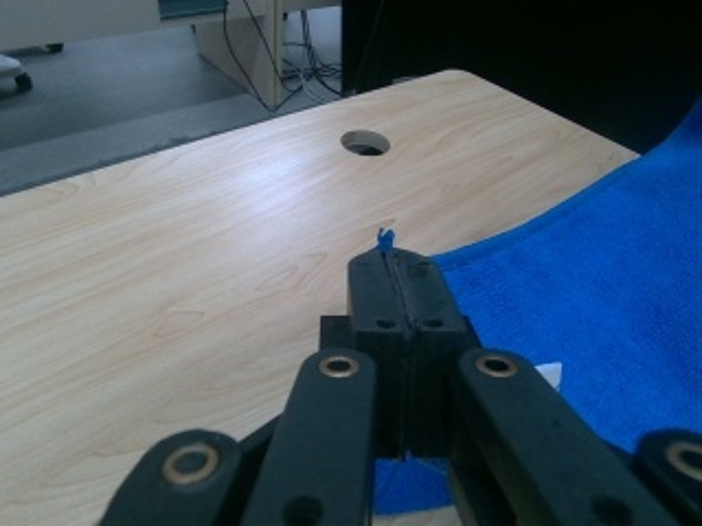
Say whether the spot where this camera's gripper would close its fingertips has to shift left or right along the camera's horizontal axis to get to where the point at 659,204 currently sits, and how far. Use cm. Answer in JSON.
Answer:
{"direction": "right", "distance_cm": 12.9}

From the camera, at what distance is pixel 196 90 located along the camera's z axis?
5.717 feet

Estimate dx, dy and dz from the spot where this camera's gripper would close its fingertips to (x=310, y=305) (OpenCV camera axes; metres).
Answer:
(-0.034, 0.022, 0.198)

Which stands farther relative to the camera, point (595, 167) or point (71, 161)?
point (71, 161)

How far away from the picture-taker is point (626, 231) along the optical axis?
0.205m

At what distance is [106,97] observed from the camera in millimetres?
1620

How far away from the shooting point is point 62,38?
121.8cm

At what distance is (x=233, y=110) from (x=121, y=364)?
1.558 meters

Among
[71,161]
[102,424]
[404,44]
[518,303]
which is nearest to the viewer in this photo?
[518,303]

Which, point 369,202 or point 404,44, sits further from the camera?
point 404,44

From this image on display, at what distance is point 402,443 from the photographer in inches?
3.32

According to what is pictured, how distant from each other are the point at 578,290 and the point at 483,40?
1432 millimetres

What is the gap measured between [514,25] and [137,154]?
1141mm

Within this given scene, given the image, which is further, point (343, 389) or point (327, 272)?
point (327, 272)

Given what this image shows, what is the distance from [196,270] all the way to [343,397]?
0.276m

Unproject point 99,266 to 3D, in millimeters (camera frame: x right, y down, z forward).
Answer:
(-169, 2, 314)

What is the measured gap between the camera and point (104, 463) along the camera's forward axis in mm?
224

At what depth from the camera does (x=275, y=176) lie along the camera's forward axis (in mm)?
411

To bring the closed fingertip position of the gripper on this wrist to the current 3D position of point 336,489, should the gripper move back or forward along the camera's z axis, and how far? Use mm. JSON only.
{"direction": "back", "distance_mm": 63}

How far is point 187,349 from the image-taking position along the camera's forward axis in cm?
27.6

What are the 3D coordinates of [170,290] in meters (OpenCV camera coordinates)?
(-0.118, 0.018, 0.306)

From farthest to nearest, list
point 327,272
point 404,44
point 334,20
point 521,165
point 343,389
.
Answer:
point 334,20 → point 404,44 → point 521,165 → point 327,272 → point 343,389

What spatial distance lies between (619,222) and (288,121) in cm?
35.3

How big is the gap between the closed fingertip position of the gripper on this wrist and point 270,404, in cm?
16.9

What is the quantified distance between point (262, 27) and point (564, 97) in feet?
3.267

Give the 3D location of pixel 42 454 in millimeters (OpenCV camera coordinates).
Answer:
(-149, 93, 223)

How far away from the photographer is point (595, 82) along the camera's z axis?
1.180m
